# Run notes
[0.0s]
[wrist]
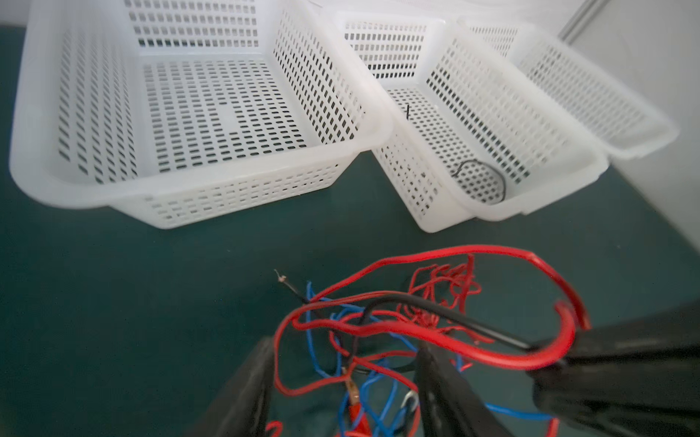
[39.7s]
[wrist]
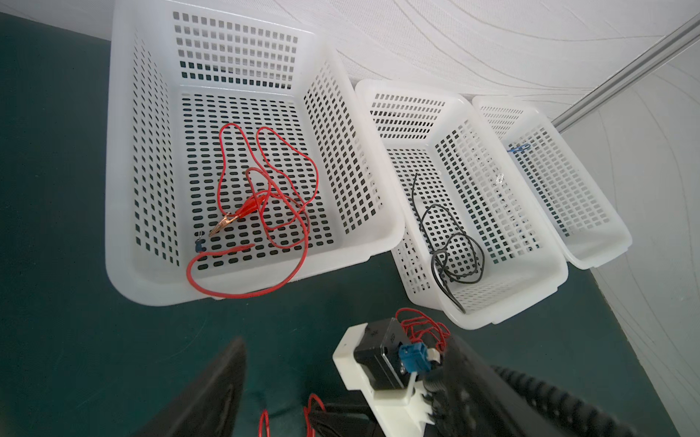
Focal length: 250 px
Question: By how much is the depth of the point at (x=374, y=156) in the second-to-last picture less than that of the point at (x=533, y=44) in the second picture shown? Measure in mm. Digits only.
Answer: 117

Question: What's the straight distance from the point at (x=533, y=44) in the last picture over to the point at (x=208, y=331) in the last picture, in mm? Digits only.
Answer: 692

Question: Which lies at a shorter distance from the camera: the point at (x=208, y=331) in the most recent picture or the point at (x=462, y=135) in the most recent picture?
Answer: point at (x=208, y=331) in the most recent picture

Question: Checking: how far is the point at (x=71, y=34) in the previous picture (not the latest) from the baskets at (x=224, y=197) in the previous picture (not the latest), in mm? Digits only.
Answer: 201

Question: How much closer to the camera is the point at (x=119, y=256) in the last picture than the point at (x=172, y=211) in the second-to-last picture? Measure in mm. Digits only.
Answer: 33

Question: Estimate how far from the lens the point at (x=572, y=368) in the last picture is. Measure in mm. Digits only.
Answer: 441

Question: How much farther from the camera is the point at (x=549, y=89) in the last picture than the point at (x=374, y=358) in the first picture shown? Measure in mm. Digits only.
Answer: 361

